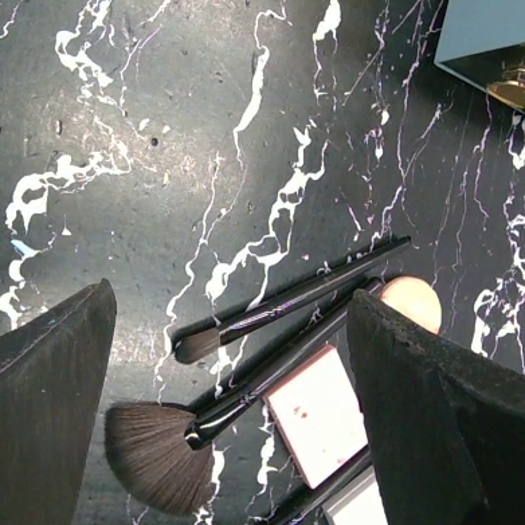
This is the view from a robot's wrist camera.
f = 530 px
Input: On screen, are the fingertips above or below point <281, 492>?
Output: above
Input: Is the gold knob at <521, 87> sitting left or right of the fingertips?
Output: right
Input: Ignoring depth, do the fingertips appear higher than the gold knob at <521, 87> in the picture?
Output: no
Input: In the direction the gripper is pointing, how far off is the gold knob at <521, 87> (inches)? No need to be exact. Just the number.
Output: 7
